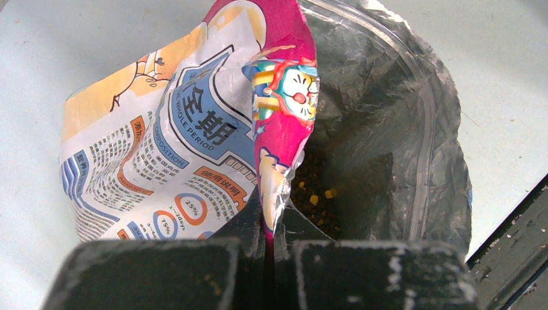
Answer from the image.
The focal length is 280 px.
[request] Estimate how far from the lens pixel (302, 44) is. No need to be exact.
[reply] 0.11 m from the camera.
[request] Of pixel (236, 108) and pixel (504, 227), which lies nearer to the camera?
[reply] Pixel (236, 108) is closer.
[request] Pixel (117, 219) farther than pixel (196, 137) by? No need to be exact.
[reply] 0.05 m farther.
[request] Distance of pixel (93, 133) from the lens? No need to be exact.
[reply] Roughly 0.19 m.
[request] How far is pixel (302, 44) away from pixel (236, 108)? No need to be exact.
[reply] It comes to 0.04 m.
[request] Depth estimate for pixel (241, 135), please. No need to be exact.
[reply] The depth is 0.14 m.
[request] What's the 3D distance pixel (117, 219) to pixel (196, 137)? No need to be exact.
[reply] The distance is about 0.10 m.
